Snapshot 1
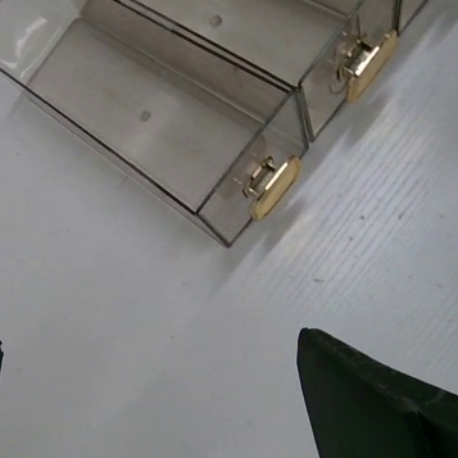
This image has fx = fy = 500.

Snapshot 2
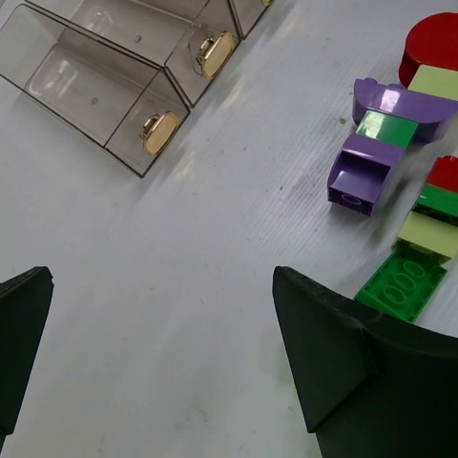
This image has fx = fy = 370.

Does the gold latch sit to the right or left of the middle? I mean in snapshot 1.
right
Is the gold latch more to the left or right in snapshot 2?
left
